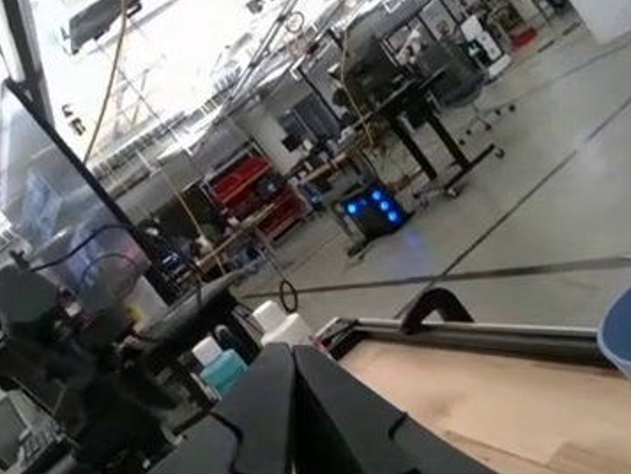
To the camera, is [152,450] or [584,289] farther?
[584,289]

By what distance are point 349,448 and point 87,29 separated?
13.813 ft

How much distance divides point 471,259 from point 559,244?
632 mm

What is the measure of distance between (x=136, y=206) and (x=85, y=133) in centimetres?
76.2

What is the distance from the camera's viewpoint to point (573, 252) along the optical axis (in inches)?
109.89

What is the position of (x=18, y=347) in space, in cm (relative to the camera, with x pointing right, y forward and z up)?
(-31.6, 57.2, -11.7)

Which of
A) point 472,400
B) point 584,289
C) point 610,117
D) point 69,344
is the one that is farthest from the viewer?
point 610,117

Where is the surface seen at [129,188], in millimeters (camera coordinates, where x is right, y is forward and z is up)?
(-1580, 4766, 415)

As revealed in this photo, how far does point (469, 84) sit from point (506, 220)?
231.2 cm

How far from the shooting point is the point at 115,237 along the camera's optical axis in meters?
1.067

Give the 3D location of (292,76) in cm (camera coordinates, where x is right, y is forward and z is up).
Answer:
(-21.9, 519.1, 140.9)

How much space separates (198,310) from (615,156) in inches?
120.76

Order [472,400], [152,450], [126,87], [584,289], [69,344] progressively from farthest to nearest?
[126,87] → [584,289] → [152,450] → [69,344] → [472,400]

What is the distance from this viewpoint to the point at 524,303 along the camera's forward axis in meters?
2.643

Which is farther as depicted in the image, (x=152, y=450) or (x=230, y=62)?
(x=230, y=62)

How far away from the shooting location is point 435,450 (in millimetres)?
67

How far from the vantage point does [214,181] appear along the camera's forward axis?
5064 millimetres

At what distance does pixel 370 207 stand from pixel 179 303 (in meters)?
4.049

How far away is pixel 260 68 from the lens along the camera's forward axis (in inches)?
200.92

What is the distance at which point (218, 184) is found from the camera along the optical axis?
5.079 metres

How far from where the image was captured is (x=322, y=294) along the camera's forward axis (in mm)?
4910

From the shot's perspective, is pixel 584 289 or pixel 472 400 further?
pixel 584 289

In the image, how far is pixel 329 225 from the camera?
5566 mm
